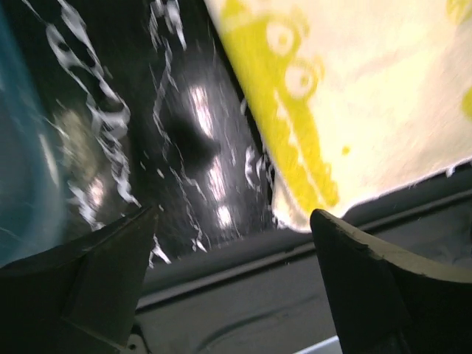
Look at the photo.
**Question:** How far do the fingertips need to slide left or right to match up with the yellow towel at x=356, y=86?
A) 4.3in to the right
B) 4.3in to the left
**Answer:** A

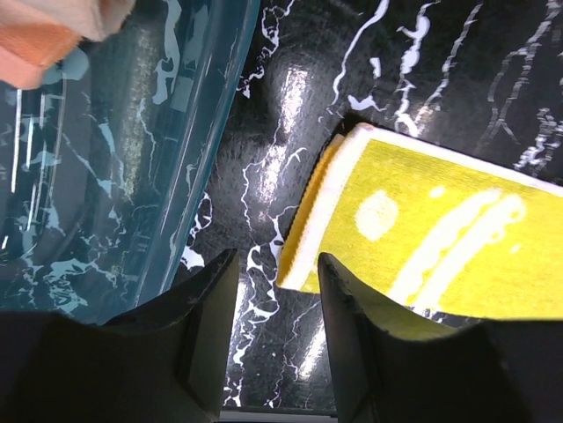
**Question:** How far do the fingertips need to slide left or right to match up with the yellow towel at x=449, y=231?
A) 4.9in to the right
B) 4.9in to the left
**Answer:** A

